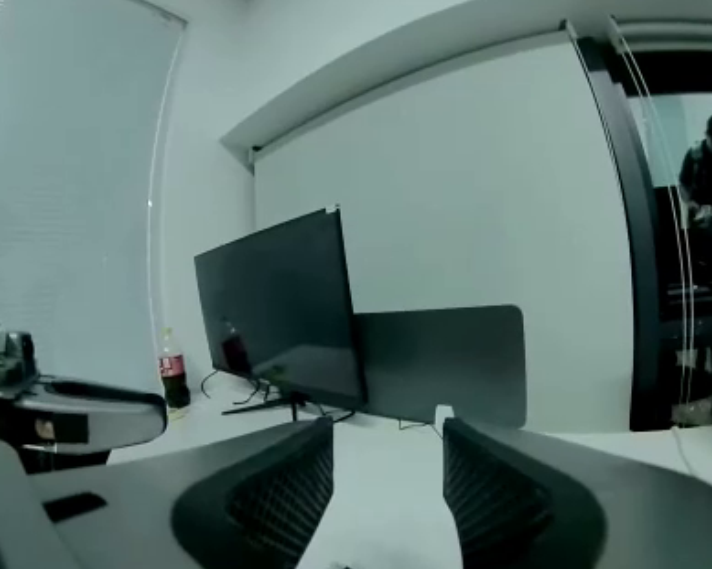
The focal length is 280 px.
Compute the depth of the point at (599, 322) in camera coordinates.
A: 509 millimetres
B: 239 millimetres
A
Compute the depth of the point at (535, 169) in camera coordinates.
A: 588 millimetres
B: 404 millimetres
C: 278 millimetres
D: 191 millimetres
A
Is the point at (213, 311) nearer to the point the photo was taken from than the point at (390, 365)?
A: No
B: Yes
A
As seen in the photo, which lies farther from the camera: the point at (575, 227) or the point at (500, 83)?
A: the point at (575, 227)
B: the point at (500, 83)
B
